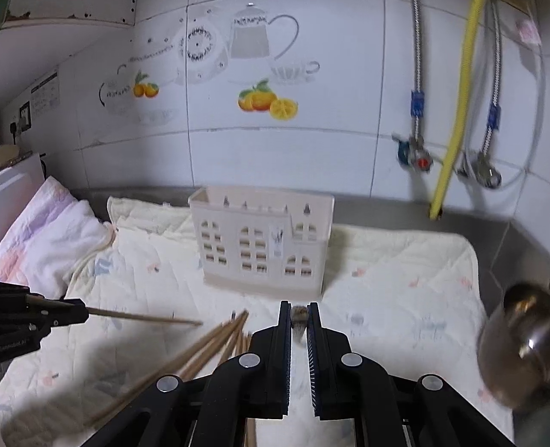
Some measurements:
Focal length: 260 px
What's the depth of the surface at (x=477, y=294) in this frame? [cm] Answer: 35.7
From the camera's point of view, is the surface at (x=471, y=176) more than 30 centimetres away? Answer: Yes.
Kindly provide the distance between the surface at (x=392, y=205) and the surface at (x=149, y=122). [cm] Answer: 48.2
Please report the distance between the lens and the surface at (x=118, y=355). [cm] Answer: 27.9
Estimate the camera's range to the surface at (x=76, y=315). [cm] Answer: 18.3
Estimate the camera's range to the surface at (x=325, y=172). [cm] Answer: 44.2
